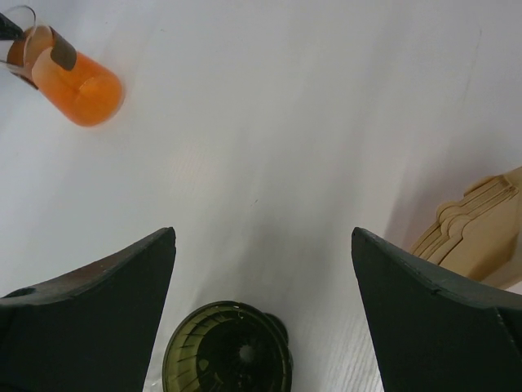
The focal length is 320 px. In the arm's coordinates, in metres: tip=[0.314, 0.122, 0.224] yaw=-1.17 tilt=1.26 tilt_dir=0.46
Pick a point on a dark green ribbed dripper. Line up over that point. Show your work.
Dark green ribbed dripper: pixel (228, 351)
Going straight down, the gripper lands at: (297, 281)
Error right in the picture ≈ -0.070 m
Error up in the picture ≈ -0.067 m
Picture right, in the arm's axes = (cos(yaw), sin(yaw)) = (cos(-1.17), sin(-1.17)) = (0.390, -0.921)
Picture up, in the arm's axes = (-sin(yaw), cos(yaw)) = (0.921, 0.390)
Move = error right · picture right + error up · picture up = -0.070 · (0.390, -0.921) + (-0.067) · (0.921, 0.390) = (-0.089, 0.038) m
Goal = tip + move = (0.314, 0.122) + (-0.089, 0.038) = (0.225, 0.160) m
Length of the move = √((-0.089)² + 0.038²) = 0.097 m
Lined up to begin with (within 0.02 m)? 0.097 ≥ 0.02, so no
